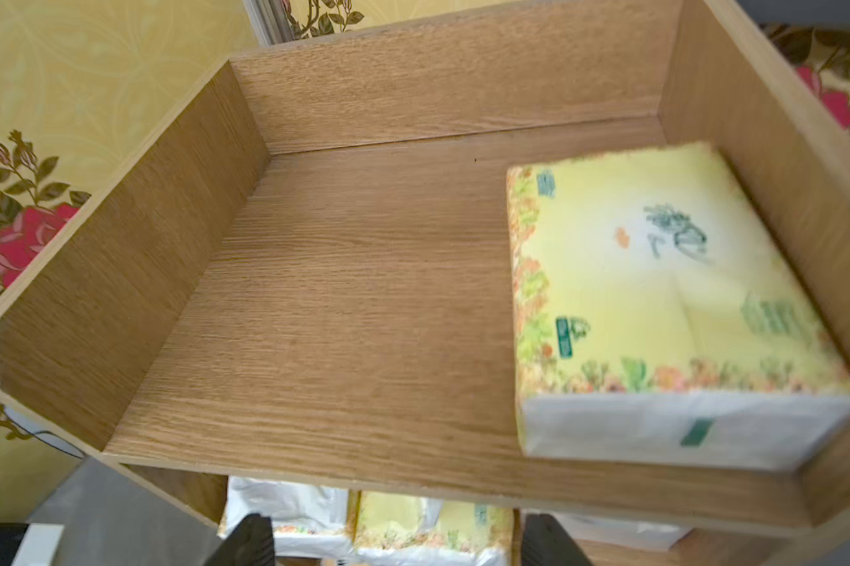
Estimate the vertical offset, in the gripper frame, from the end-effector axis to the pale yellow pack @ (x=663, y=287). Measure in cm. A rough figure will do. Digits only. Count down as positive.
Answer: -2
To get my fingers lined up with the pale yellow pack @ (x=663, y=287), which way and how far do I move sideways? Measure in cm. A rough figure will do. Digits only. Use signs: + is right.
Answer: +9
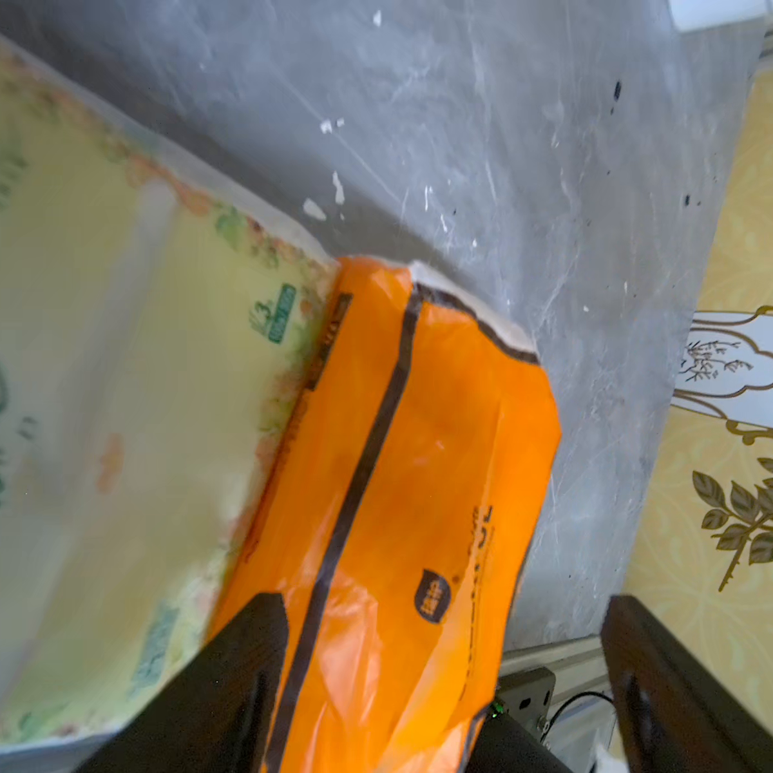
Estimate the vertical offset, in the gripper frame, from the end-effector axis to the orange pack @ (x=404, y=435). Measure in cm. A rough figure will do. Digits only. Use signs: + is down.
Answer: -2
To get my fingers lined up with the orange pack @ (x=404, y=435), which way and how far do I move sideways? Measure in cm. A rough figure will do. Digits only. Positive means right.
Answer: -1
